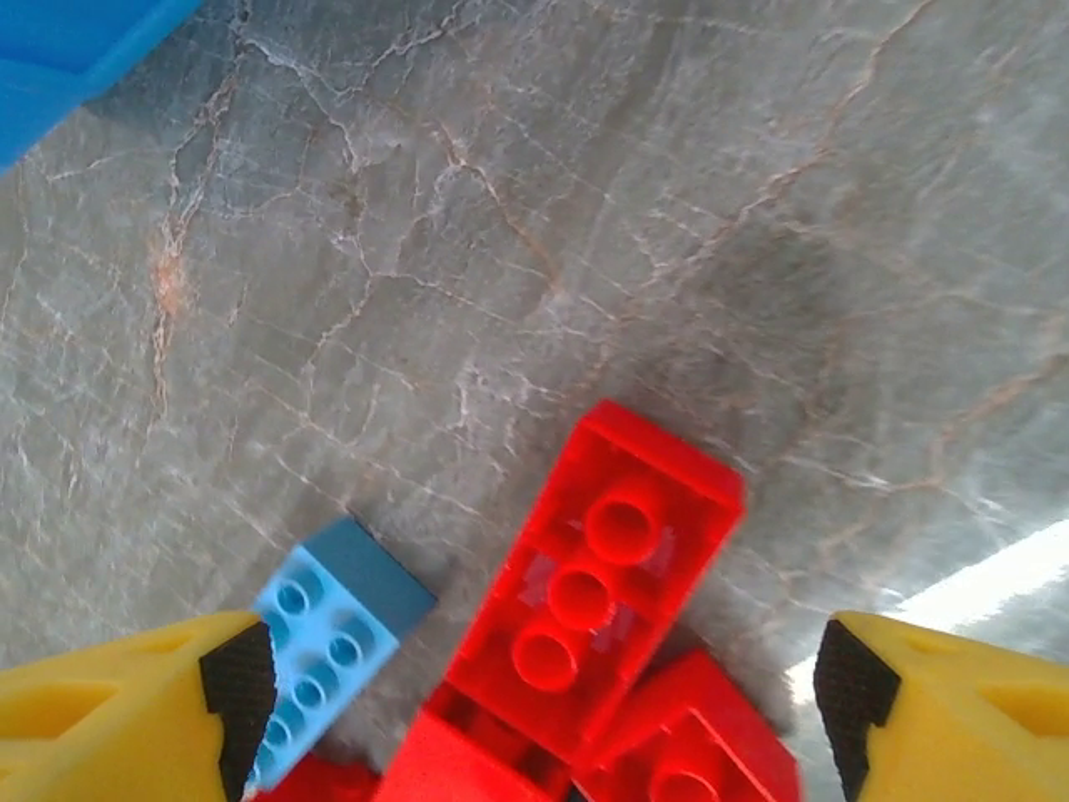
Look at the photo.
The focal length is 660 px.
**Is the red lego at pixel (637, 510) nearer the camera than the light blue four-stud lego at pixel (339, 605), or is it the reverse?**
red lego

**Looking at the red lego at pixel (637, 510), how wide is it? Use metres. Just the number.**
0.032

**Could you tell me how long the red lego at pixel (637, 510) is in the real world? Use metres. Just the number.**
0.066

